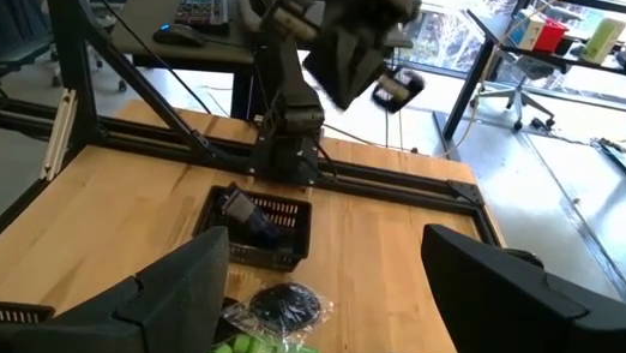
From where the camera is, is the point at <94, 279> the more distant one compared to the point at <449, 63>? Return a boolean.
Answer:
False
From where the camera is, is the point at <614, 119> the more distant one compared to the point at <139, 102>? Return a boolean.
Answer:
True
From where the camera is, is the point at <461, 205> the more distant one compared to the point at <558, 259>? Return a boolean.
Answer:
False
From the camera, how far is the point at <587, 135>? Roughly is fine.
Answer:
3.1 meters.
Please estimate how far the point at <614, 119> lies from the point at <449, 63>. Roughly is fine.
Answer:
1.5 meters.
Q: distance between the point at <587, 135> and the point at <461, 205>? Roughly is fine.
Answer:
3.1 meters.
